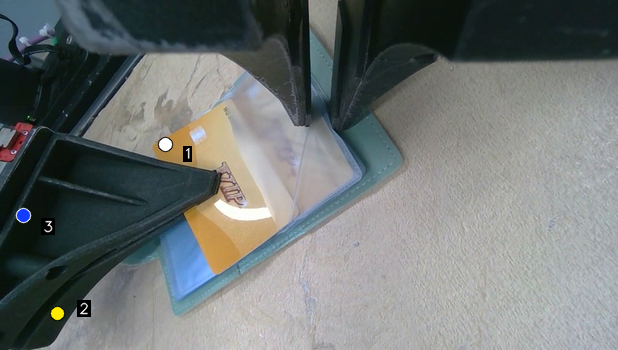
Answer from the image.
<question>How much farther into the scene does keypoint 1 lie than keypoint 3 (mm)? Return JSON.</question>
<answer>{"estimate_mm": 38}</answer>
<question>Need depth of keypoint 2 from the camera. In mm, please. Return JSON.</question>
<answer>{"estimate_mm": 159}</answer>
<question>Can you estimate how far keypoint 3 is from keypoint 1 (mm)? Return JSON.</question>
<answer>{"estimate_mm": 72}</answer>
